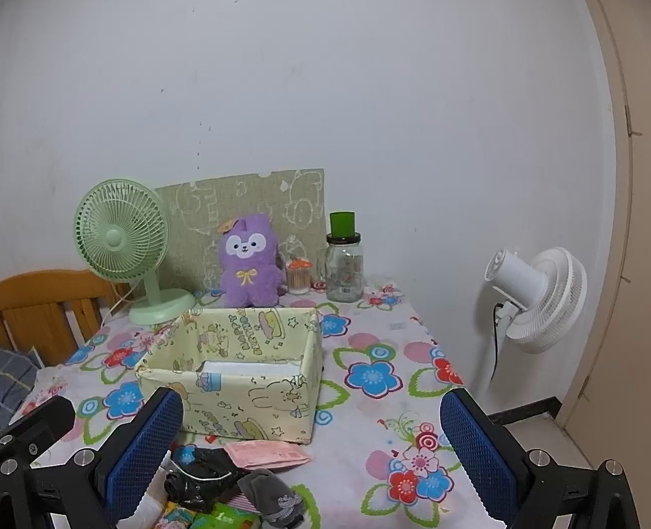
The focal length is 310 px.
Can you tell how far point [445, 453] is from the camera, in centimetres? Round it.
Depth: 27 cm.
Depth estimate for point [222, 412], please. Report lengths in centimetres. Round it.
29 cm.
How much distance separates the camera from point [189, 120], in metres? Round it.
Depth: 0.65 m.
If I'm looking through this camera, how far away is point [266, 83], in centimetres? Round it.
Point [266, 83] sits about 65 cm away.
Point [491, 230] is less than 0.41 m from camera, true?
no
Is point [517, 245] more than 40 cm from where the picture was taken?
yes
